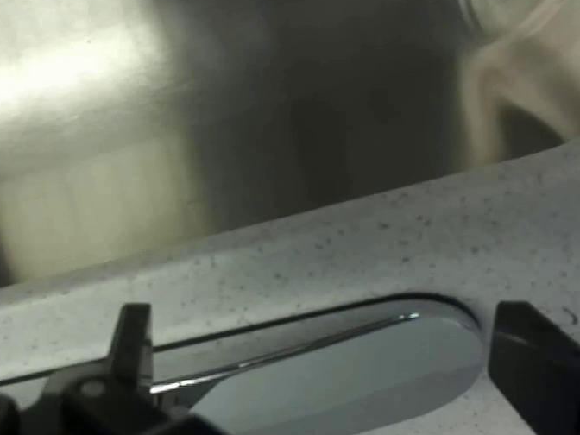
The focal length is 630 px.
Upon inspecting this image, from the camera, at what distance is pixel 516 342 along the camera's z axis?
15.4 centimetres

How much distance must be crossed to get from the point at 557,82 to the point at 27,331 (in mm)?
203

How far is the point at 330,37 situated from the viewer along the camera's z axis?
303mm

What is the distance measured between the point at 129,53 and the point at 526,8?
0.175 metres

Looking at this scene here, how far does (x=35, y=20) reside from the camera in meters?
0.293

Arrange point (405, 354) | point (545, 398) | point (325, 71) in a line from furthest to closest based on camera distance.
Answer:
1. point (325, 71)
2. point (405, 354)
3. point (545, 398)

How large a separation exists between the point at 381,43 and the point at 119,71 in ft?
0.414

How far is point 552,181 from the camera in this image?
19.9 cm

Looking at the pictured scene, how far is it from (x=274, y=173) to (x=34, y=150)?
4.94 inches

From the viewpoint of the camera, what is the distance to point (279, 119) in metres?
0.317

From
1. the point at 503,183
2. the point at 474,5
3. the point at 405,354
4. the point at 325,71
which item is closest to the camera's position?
the point at 503,183

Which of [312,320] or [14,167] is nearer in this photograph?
[312,320]

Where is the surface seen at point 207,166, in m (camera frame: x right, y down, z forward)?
(-0.043, -0.027, 0.325)

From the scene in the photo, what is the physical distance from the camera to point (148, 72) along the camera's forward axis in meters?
0.314

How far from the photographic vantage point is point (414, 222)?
0.662 feet

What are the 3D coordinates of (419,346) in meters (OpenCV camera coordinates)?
(0.043, 0.044, 0.224)

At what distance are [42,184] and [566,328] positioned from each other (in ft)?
0.820

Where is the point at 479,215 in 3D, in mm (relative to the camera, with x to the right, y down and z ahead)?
(57, 0, 203)

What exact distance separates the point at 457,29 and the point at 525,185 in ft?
0.387

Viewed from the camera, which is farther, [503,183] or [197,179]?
[197,179]

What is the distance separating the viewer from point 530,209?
20.4cm

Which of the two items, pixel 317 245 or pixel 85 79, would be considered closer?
pixel 317 245

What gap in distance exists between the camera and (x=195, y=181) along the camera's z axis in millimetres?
327
